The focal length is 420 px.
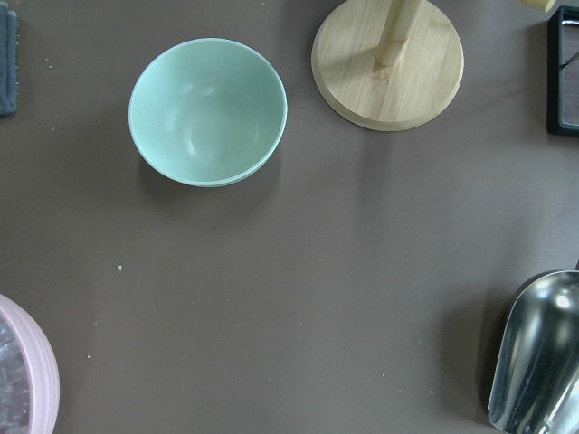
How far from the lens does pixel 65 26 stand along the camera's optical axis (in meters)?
0.435

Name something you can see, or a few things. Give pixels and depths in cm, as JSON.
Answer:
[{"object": "pale green bowl", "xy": [205, 108], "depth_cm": 40.3}, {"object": "metal scoop", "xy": [538, 362], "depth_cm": 34.6}]

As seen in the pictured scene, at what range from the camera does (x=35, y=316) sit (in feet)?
1.235

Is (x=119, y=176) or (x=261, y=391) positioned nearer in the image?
(x=261, y=391)

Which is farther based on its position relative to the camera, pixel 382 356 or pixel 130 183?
pixel 130 183

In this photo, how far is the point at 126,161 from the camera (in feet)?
1.329

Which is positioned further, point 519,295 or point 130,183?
point 130,183

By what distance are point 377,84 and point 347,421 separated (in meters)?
0.309

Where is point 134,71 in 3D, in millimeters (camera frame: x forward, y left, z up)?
(424, 159, 146)

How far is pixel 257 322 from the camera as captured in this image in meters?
0.374

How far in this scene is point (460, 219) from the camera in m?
0.390

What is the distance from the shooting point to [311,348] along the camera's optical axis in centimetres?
36.9

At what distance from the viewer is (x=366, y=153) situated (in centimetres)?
40.4

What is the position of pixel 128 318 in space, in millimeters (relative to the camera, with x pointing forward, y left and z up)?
(375, 145, -93)

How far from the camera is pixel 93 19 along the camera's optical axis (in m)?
0.437

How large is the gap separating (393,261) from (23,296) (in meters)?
0.338

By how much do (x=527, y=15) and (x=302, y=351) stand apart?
409mm

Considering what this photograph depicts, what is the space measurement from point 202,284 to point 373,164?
0.196 meters
